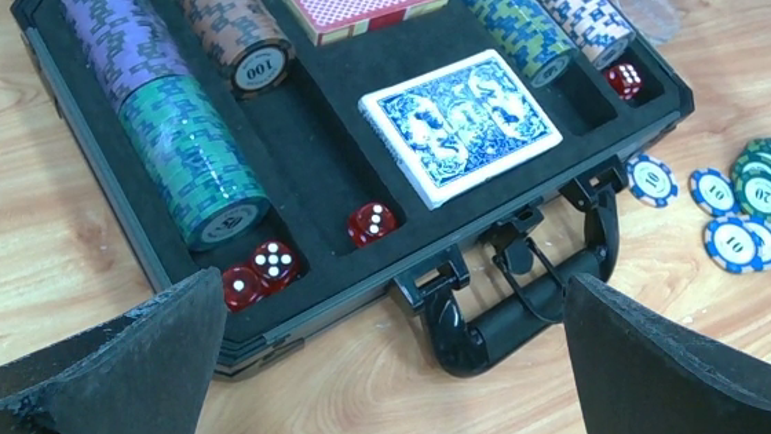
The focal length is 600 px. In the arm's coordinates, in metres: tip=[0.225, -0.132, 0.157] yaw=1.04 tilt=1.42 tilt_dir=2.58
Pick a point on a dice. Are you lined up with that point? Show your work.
Dice: pixel (369, 222)
Where the gripper would land if lowered vertically: (315, 411)
Gap right in the image ≈ 0.012 m
Gap up in the image ≈ 0.076 m
Image right, in the arm's axes = (cos(yaw), sin(yaw)) = (cos(1.04), sin(1.04)) = (0.506, 0.862)
Image up, in the arm's axes = (-sin(yaw), cos(yaw)) = (-0.862, 0.506)
Move = gap right × image right + gap up × image up = 0.012 × (0.506, 0.862) + 0.076 × (-0.862, 0.506) = (-0.059, 0.049) m
Target = tip + move = (0.225, -0.132) + (-0.059, 0.049) = (0.166, -0.083) m
Distance to move = √((-0.059)² + 0.049²) = 0.077 m
Lined up (within 0.02 m)? 0.077 ≥ 0.02, so no
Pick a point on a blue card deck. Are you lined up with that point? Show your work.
Blue card deck: pixel (463, 126)
Where the gripper would land if lowered vertically: (315, 411)
Gap right in the image ≈ 0.056 m
Gap up in the image ≈ 0.130 m
Image right, in the arm's axes = (cos(yaw), sin(yaw)) = (cos(1.04), sin(1.04)) = (0.506, 0.862)
Image up, in the arm's axes = (-sin(yaw), cos(yaw)) = (-0.862, 0.506)
Move = gap right × image right + gap up × image up = 0.056 × (0.506, 0.862) + 0.130 × (-0.862, 0.506) = (-0.084, 0.114) m
Target = tip + move = (0.225, -0.132) + (-0.084, 0.114) = (0.141, -0.018) m
Distance to move = √((-0.084)² + 0.114²) = 0.142 m
Lined up (within 0.02 m)? 0.142 ≥ 0.02, so no
